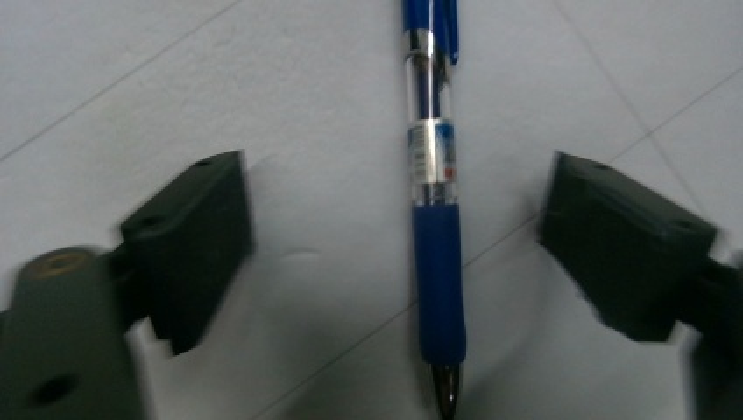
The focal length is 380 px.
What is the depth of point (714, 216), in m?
0.10
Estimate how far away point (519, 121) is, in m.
0.10
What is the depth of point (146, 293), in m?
0.06
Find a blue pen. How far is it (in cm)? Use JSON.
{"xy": [442, 272], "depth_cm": 8.9}
